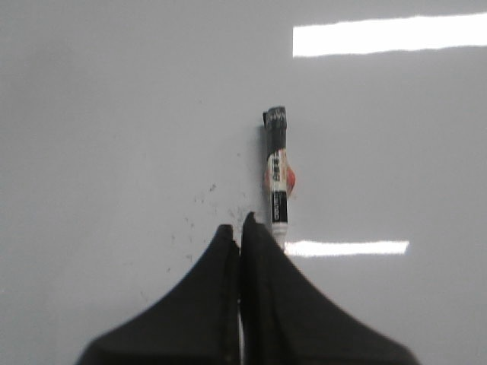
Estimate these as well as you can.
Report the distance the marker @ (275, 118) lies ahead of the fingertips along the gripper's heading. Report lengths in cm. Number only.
24.5
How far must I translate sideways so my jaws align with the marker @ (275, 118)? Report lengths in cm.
3.3 right
